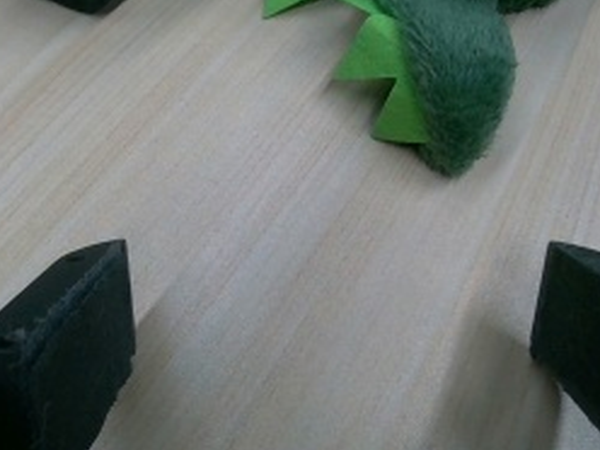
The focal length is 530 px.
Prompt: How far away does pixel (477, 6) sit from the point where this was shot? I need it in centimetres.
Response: about 11.8 centimetres

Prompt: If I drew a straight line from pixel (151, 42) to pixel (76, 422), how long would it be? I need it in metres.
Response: about 0.109 metres

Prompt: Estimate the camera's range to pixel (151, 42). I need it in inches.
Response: about 5.7 inches

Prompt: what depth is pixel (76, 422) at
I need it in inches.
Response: about 2.6 inches

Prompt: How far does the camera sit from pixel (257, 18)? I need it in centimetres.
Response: about 15.0 centimetres

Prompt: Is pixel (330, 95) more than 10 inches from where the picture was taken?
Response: no

